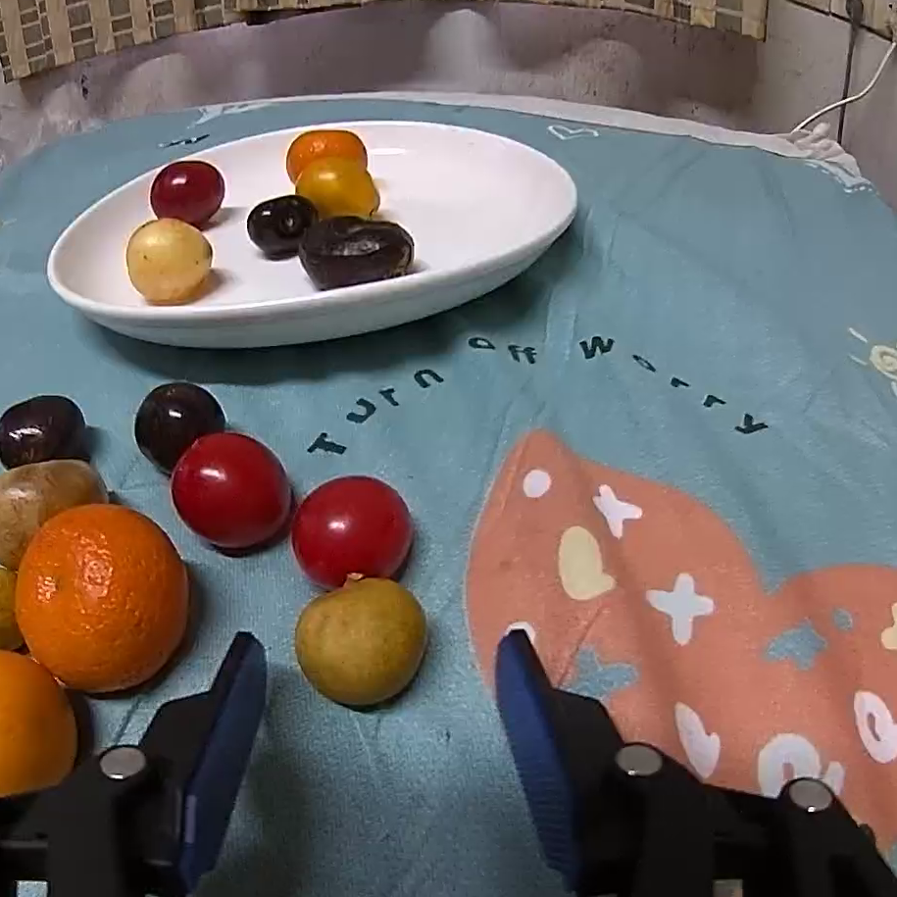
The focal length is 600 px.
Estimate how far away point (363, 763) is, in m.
0.118
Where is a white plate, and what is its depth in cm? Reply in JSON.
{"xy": [478, 201], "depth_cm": 29.3}
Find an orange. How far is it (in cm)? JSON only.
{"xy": [103, 581], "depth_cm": 12.0}
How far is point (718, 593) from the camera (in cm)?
13.4
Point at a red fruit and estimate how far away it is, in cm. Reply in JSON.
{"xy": [353, 523], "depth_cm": 13.9}
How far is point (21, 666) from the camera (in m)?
0.111
